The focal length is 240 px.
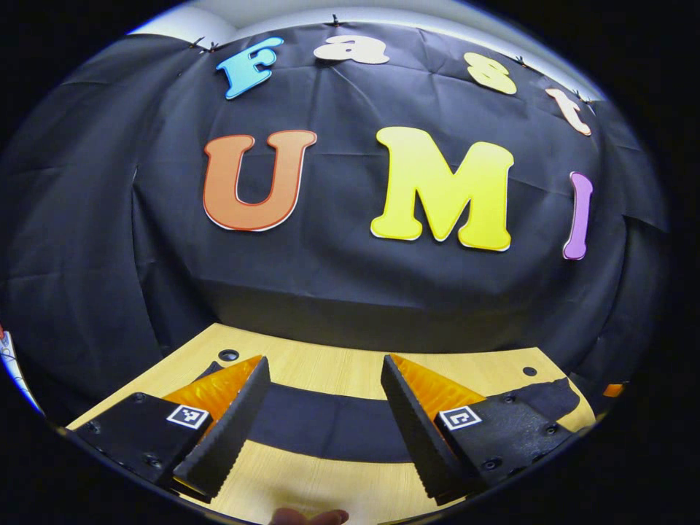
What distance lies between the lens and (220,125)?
484mm

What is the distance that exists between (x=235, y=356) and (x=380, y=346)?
38.8 centimetres

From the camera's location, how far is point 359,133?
47.7cm

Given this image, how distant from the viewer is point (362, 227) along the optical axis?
51.7cm

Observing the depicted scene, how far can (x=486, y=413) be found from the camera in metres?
0.061

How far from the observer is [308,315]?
1.879 feet

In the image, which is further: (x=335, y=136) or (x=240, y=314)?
(x=240, y=314)

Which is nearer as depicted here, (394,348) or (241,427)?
(241,427)

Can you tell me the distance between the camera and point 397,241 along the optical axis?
515 mm

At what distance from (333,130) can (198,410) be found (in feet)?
1.972

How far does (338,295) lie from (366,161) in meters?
0.364

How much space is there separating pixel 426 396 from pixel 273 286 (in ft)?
1.691

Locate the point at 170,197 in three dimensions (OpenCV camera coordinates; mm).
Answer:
(-513, -218, 502)

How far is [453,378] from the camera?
482mm

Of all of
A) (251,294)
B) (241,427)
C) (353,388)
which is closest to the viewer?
(241,427)

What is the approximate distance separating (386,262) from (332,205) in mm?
192

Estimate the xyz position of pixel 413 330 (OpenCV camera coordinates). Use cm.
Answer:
(16.7, 20.1, 57.1)

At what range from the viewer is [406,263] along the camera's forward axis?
20.42 inches

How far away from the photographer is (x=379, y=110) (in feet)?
1.508

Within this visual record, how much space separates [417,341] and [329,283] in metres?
0.304

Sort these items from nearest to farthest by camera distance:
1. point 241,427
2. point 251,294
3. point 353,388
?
point 241,427, point 353,388, point 251,294

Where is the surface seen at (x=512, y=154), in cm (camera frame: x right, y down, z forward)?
(44.6, -33.1, 45.3)
